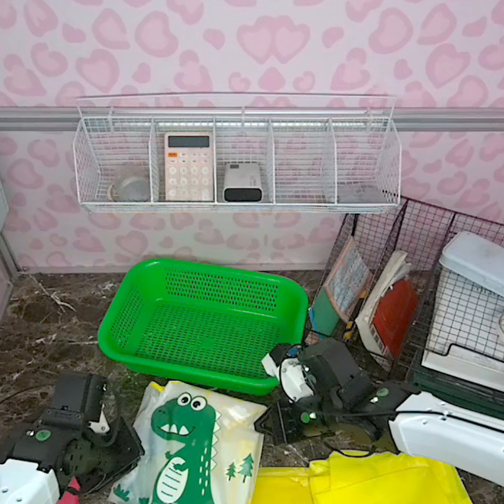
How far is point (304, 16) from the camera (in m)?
0.869
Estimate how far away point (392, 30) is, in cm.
88.6
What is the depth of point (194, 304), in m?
1.153
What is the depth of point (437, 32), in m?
0.884
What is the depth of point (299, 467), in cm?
92.0
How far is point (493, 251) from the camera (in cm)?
93.4
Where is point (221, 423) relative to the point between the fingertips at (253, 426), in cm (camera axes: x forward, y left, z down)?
-1.3, 5.1, -0.8
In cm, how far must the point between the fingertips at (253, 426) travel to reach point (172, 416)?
13.2
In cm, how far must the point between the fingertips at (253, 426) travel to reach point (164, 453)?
14.7
